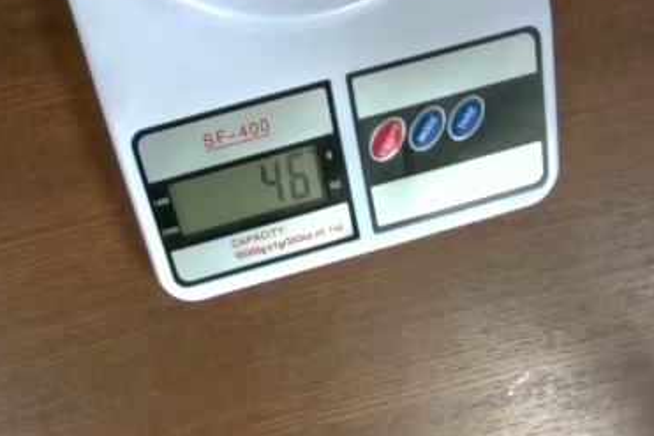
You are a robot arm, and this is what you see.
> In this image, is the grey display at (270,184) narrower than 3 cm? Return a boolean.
True
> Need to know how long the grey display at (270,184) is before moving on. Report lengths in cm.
5.1 cm end to end.
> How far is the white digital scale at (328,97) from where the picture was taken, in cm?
Its depth is about 19.0 cm.
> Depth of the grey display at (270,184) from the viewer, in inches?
Somewhere near 7.7 in.
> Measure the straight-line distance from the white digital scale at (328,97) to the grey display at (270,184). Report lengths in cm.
About 3.4 cm, straight-line.
